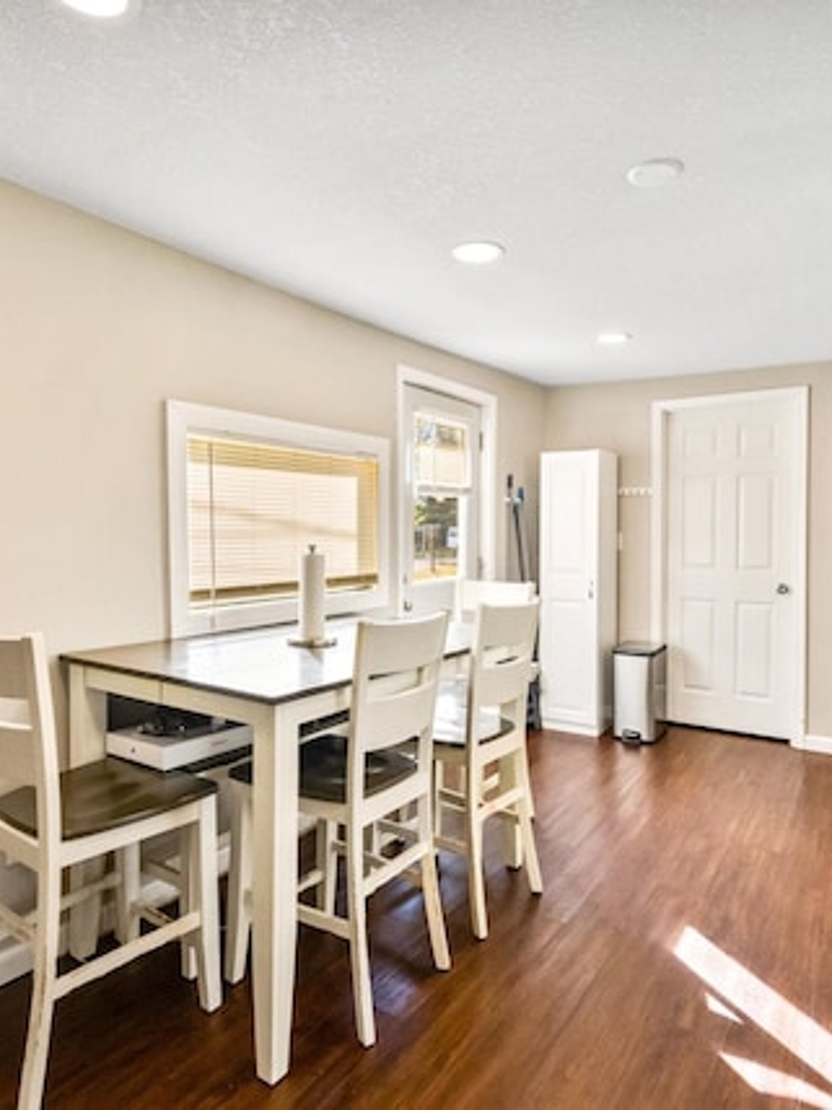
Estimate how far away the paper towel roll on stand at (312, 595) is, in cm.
256.2
